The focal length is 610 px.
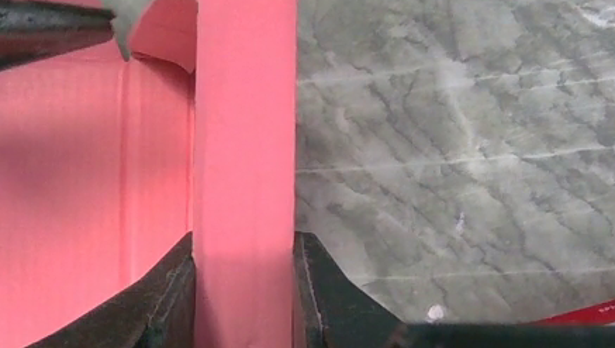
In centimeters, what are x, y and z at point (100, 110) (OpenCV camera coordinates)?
(-6.6, -2.0, 19.0)

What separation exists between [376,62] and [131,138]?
0.08m

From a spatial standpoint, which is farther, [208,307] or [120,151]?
[120,151]

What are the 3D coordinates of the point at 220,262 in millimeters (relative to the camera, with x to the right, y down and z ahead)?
(-18, 18, 122)

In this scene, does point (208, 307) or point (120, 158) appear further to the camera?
point (120, 158)

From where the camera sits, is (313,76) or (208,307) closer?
(208,307)

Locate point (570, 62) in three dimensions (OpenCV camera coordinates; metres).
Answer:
(0.074, -0.031, 0.175)

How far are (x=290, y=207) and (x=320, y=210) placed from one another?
0.225ft

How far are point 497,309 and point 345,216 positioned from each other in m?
0.05

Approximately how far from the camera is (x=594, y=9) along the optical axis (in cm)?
17.3

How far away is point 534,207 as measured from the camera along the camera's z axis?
182 millimetres

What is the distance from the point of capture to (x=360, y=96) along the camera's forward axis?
191 mm

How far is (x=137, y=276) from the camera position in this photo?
7.45 inches

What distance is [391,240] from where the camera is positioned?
0.19 meters

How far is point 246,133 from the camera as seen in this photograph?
0.411ft

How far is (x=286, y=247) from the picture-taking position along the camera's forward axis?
0.421ft

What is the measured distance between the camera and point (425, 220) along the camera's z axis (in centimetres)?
19.0

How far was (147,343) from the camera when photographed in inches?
3.19

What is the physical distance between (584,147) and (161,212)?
12.8 centimetres

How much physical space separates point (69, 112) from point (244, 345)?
10.4cm

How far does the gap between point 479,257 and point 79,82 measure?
135 millimetres
